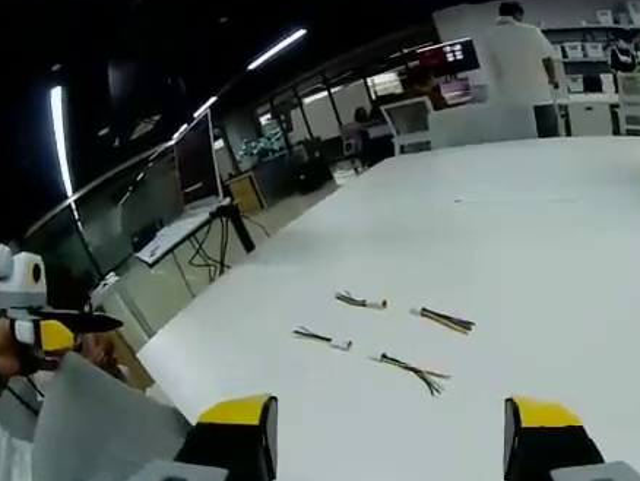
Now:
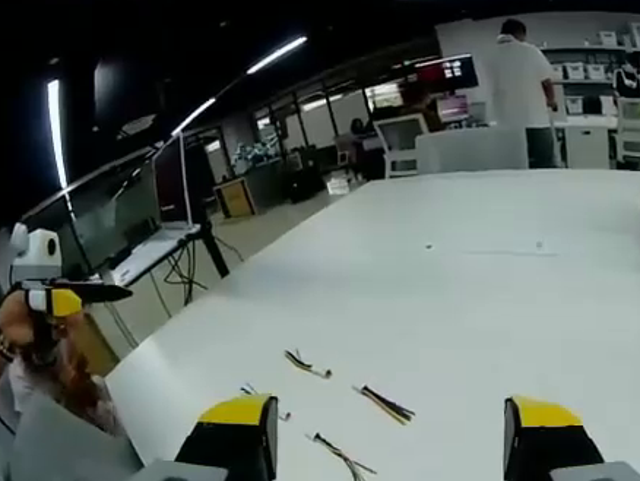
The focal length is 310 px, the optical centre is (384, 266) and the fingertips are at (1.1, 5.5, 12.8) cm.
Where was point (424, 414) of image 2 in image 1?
[482, 325]
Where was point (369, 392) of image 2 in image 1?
[428, 312]
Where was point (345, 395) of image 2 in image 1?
[404, 319]
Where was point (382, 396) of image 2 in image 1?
[441, 314]
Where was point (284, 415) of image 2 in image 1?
[345, 346]
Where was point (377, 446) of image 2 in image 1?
[446, 354]
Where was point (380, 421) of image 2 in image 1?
[443, 334]
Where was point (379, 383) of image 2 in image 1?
[434, 305]
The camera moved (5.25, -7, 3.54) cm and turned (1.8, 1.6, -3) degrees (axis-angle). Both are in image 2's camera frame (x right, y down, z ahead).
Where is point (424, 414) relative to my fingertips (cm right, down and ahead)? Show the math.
Match in image 1: (482, 325)
Lens distortion: too large to triangulate
Estimated depth ~ 28.1 cm
Right of the camera ~ 4.0 cm
Down from the camera ~ 14.7 cm
From the fingertips = (right, down, depth) - fingertips = (4.0, 14.7, 28.1) - (1.1, 5.5, 12.8) = (2.9, 9.2, 15.3) cm
Between the fingers? no
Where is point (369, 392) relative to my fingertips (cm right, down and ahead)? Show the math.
Match in image 1: (428, 312)
Lens distortion: too large to triangulate
Estimated depth ~ 31.9 cm
Right of the camera ~ -1.6 cm
Down from the camera ~ 13.8 cm
From the fingertips = (right, down, depth) - fingertips = (-1.6, 13.8, 31.9) - (1.1, 5.5, 12.8) = (-2.7, 8.3, 19.1) cm
Between the fingers? no
